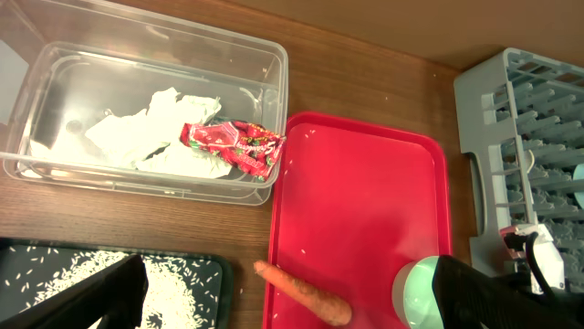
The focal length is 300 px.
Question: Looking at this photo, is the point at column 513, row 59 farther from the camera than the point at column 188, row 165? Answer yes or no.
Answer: Yes.

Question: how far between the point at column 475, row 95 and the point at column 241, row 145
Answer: About 44.4 cm, straight-line.

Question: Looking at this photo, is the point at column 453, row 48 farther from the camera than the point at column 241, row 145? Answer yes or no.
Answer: Yes.

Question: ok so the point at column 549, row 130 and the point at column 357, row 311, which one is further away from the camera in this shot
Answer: Looks like the point at column 549, row 130.

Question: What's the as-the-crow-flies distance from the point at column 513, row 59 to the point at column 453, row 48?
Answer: Roughly 9.7 cm.

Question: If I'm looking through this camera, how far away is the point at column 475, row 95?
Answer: 53.3 cm.

